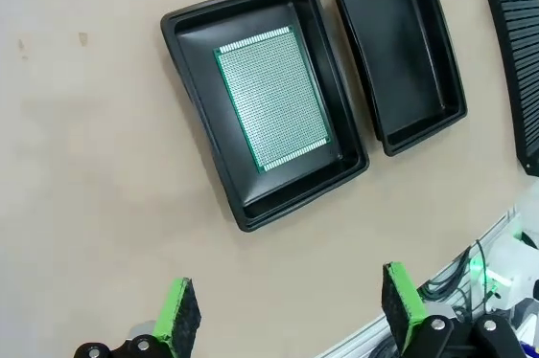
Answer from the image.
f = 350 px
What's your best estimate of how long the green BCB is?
11.8 centimetres
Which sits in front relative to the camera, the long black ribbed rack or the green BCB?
The green BCB
